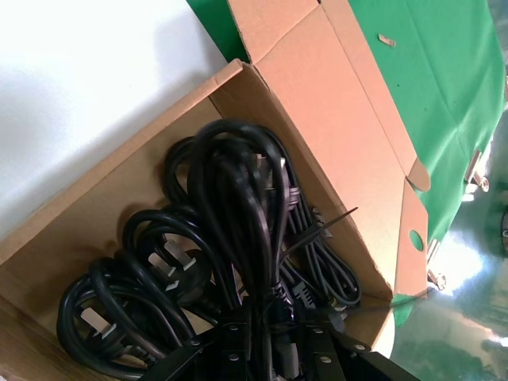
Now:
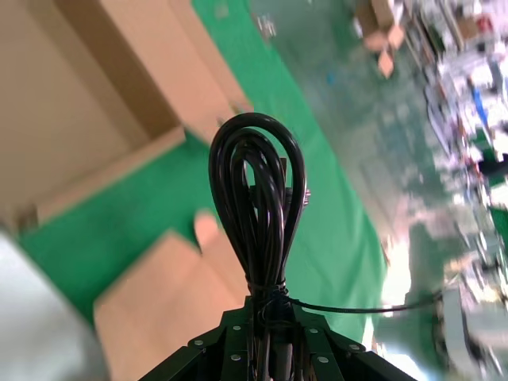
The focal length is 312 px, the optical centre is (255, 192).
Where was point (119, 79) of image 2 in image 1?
out of view
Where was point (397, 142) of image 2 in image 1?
out of view
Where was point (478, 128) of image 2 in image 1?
out of view
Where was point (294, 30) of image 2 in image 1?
out of view
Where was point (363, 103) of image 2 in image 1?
out of view
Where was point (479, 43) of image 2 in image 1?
out of view
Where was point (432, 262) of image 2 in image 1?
out of view
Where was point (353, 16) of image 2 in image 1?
out of view
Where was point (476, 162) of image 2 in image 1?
out of view
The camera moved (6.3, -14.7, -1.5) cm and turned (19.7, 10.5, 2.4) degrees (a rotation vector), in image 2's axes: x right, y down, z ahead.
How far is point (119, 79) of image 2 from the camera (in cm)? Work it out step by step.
In image 1: out of view, so can't triangulate
Estimated depth ≈ 35.1 cm
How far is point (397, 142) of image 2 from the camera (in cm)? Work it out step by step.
In image 1: out of view, so can't triangulate
Estimated depth ≈ 376.3 cm
